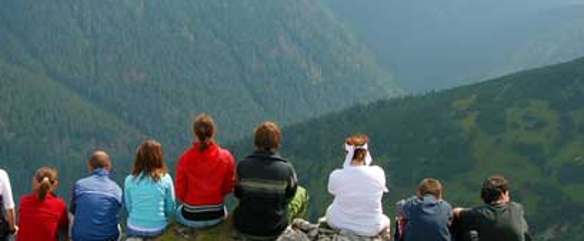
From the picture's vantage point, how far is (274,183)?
15902 mm

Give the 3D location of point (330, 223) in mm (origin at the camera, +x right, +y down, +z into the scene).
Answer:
(964, 2712, 17152)

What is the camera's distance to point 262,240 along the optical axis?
16452 millimetres

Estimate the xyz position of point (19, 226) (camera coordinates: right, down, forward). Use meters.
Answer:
(-6.75, 2.64, 15.08)

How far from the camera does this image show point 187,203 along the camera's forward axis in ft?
54.8

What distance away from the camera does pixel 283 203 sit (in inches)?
639

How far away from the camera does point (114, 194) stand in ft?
52.6

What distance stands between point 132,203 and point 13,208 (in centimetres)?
310

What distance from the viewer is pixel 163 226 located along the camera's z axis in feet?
54.4

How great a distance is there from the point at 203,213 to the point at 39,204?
422cm

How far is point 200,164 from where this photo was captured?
53.8ft

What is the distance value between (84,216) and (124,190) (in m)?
1.33

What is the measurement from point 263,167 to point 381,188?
3.21 meters

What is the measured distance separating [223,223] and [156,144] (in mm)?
2875

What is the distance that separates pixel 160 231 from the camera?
1656 cm

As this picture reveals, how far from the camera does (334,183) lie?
1664 cm

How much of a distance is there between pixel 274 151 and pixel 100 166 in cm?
447

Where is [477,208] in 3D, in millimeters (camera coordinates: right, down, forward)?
(4076, 2000, 15180)
